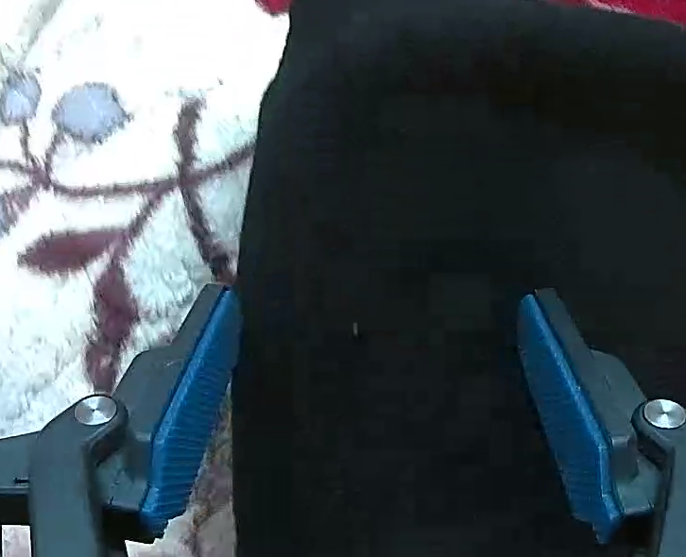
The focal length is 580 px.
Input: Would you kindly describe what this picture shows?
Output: A gripper's two open fingers with blue pads are positioned over a piece of black fabric, which lies on a fluffy white textile with a plant pattern and some red at the top edge.
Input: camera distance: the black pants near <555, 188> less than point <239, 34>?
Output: yep
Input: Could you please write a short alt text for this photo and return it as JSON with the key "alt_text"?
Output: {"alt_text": "An open robotic gripper with blue ridged pads above a piece of black fabric on a floral-patterned textile"}
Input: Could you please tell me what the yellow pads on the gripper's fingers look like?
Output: The pads on the gripper's fingers are actually blue, not yellow, and they have a ridged texture.
